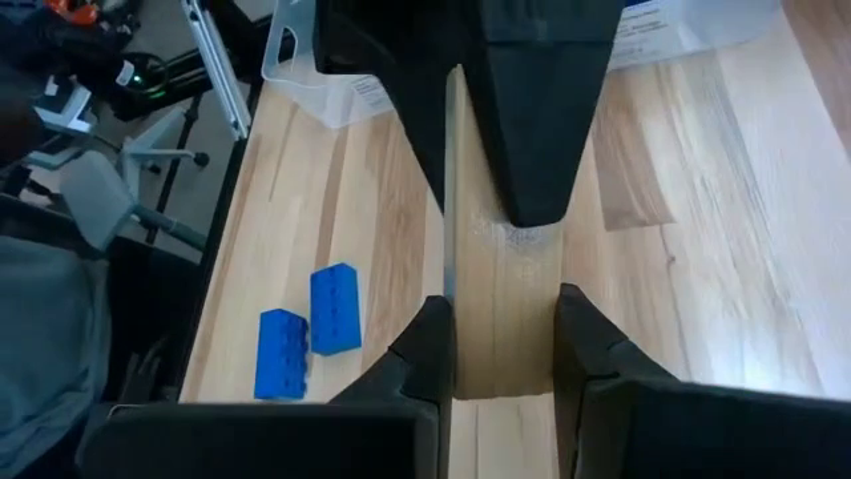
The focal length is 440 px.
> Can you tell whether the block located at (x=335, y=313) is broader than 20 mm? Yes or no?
yes
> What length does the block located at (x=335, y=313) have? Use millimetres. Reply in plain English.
The real-world length of the block located at (x=335, y=313) comes to approximately 65 mm.
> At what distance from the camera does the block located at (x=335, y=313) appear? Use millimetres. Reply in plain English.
The distance from the camera to the block located at (x=335, y=313) is 317 mm.
